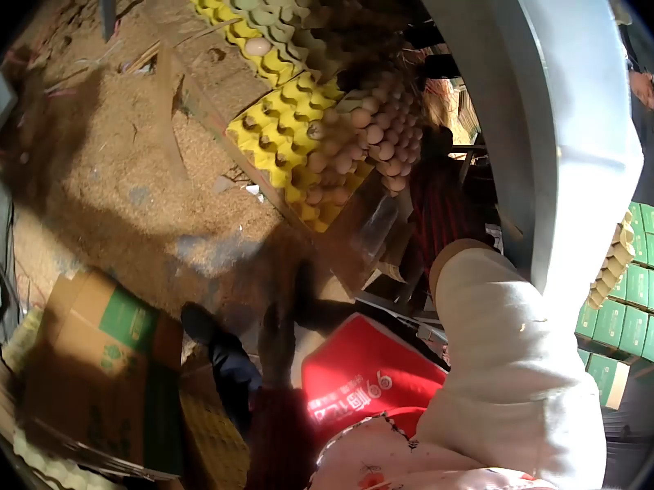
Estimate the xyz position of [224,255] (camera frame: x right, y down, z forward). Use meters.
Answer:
(-0.333, 0.033, 0.767)

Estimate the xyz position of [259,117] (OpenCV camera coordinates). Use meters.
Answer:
(-0.124, -0.234, 0.406)

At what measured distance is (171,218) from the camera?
634mm

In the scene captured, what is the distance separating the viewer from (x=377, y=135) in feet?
1.594

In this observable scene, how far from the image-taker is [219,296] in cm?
77.2

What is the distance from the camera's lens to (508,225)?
19.3cm

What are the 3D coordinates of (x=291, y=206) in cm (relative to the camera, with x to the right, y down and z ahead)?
(-7.2, -7.7, 49.6)

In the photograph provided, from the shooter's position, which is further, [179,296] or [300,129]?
[179,296]

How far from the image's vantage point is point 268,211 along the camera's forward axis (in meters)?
0.807

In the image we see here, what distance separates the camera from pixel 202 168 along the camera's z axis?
664mm

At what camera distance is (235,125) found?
0.376 m

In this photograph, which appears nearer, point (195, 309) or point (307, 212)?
point (307, 212)

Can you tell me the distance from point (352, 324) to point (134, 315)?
1.941 feet

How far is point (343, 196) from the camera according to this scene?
53.2cm

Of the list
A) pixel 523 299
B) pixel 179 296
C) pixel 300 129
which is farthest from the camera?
pixel 179 296

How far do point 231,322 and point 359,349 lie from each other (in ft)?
1.584

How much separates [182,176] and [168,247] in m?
0.216

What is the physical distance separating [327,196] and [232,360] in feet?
1.608

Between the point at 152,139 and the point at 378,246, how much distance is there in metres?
0.727

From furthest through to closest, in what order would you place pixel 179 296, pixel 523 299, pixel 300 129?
pixel 179 296, pixel 300 129, pixel 523 299

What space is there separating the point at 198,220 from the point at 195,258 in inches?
4.70

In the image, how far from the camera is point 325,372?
53.0cm

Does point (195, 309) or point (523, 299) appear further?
point (195, 309)
